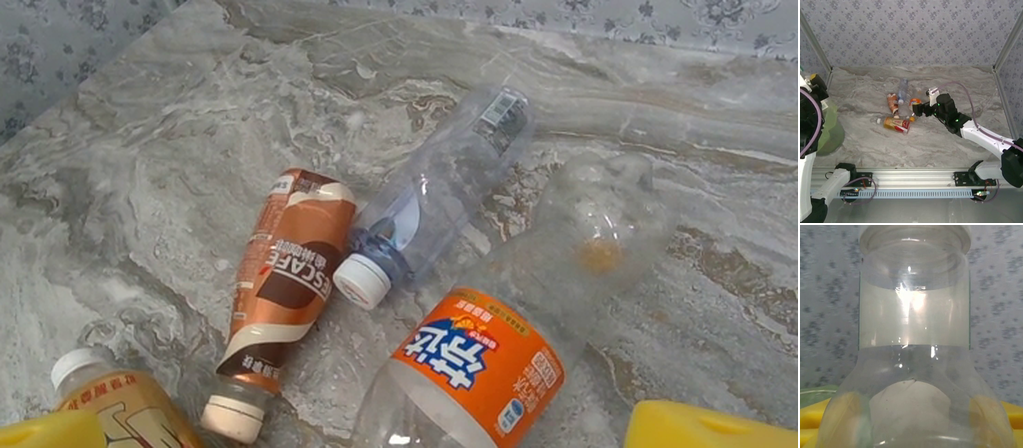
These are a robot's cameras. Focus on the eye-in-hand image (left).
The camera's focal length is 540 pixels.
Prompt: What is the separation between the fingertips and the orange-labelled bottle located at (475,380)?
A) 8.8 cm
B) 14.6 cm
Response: B) 14.6 cm

